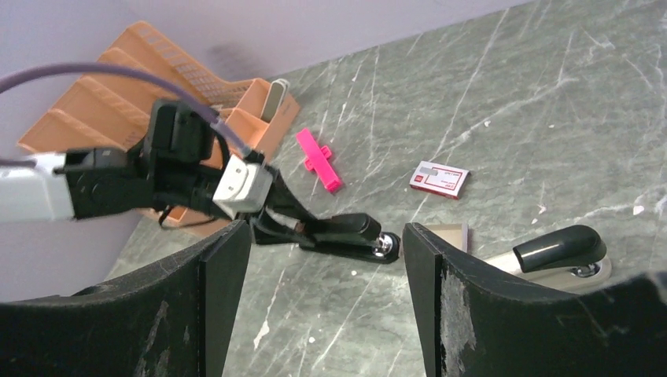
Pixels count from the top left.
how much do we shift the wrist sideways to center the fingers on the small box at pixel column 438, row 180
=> 13.0cm right
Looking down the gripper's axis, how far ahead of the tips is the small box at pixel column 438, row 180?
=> 20.5cm
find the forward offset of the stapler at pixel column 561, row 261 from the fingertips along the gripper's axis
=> 5.1cm
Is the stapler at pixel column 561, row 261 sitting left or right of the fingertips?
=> right
